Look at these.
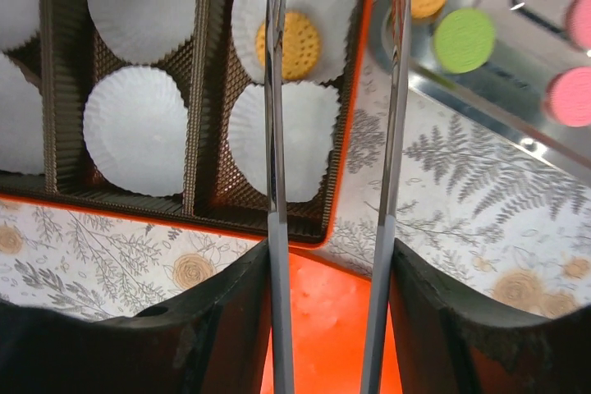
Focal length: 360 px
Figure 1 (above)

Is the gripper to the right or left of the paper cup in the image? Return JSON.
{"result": "right"}
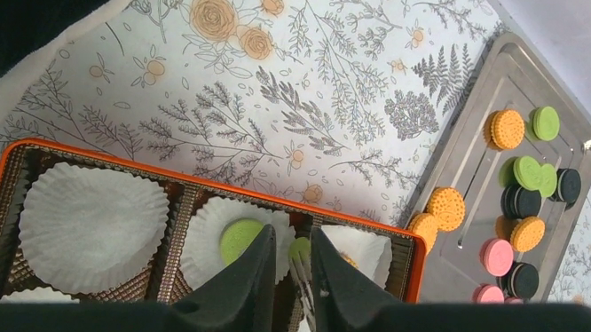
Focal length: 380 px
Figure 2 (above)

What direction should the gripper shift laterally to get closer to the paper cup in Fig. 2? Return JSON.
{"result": "left"}
